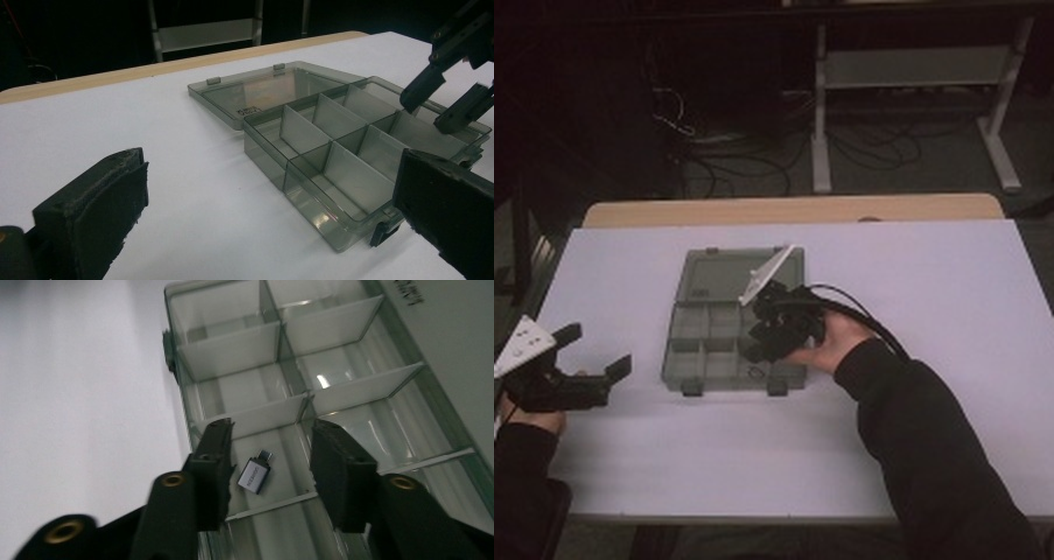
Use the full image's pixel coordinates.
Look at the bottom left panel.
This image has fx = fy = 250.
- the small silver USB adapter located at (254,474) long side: 2.6 cm
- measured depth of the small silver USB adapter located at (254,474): 15.2 cm
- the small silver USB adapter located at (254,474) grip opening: 1.5 cm
